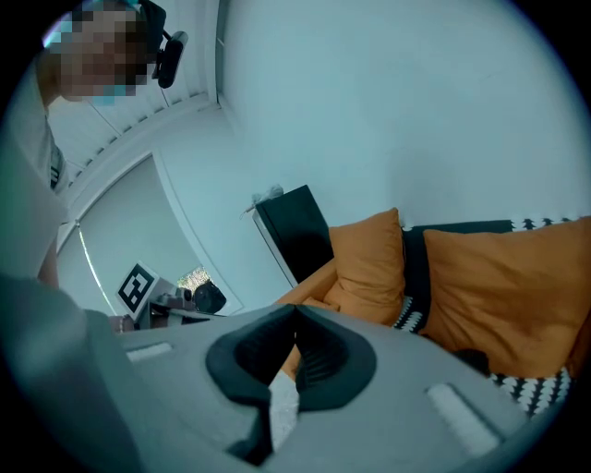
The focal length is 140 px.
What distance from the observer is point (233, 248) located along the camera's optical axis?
135.6 centimetres

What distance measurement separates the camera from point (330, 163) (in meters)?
0.667

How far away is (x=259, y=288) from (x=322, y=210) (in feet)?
3.506

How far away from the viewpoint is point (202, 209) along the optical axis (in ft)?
4.138

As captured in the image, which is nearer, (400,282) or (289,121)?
(400,282)

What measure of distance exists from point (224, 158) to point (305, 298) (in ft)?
5.138

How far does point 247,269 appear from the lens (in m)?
1.396

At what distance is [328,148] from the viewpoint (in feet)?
2.041

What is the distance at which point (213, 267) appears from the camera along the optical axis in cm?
130.5

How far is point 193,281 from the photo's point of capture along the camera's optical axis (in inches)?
53.76

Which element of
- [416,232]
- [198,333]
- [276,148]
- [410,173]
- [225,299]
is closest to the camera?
[198,333]

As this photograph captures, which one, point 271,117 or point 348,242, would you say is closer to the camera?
point 348,242

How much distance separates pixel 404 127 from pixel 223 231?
1512mm

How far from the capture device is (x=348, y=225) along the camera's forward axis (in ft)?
2.197

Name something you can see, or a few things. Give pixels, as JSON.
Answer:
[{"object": "backpack", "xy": [473, 361]}]

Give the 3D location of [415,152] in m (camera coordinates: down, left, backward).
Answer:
(-0.269, -0.385, -0.327)

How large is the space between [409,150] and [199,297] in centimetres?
200.1

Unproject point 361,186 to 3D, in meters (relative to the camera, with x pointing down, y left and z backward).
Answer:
(-0.231, -0.304, -0.588)
